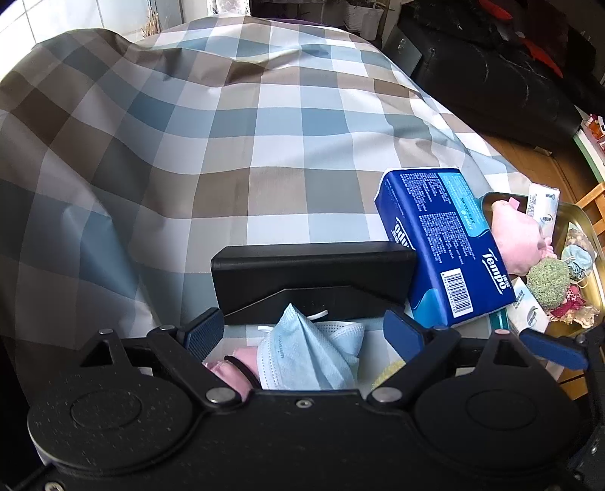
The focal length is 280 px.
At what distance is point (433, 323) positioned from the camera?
21.8cm

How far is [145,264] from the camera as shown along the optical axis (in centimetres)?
24.5

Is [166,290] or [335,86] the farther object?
[335,86]

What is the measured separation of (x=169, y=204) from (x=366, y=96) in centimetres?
34.3

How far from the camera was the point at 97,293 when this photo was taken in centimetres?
19.1

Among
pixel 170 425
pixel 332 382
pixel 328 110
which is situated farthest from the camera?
pixel 328 110

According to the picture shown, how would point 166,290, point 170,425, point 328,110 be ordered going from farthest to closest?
point 328,110, point 166,290, point 170,425

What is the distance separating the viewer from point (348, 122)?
0.377 meters

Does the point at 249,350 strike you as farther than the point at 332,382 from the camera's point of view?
Yes

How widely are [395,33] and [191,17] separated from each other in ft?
2.962

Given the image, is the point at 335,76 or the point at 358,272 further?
the point at 335,76

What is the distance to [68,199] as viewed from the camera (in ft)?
0.587

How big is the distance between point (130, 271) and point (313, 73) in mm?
418

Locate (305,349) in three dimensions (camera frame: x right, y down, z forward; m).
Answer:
(0.001, 0.075, 0.193)

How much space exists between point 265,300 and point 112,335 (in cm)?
15.1

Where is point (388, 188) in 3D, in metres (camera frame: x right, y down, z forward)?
(0.083, -0.057, 0.269)

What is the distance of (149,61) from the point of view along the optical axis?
333 mm

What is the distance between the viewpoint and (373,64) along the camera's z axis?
476 millimetres

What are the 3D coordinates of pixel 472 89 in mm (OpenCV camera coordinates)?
(638, -595, 812)

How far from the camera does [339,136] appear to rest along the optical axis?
354mm

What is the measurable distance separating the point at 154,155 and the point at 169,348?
30.3cm

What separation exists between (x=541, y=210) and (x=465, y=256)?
19.6 centimetres

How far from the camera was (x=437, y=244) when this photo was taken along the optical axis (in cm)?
22.7
